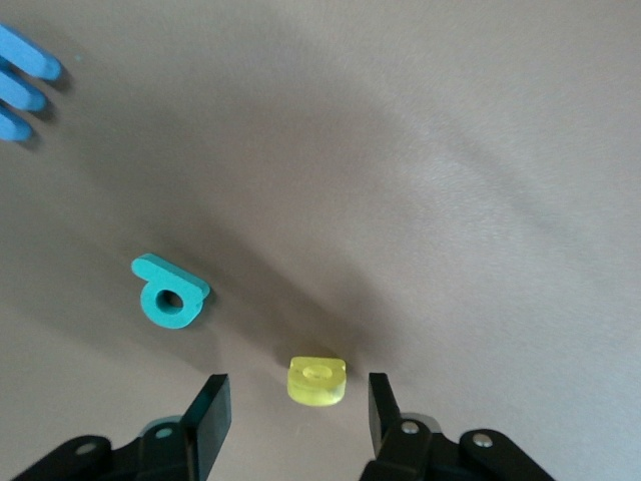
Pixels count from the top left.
the point at 563,107 depth estimate ... 5.6 inches
closest between the point at 497,53 and the point at 96,258 ... The point at 497,53
the point at 306,149 observed depth ... 5.9 inches
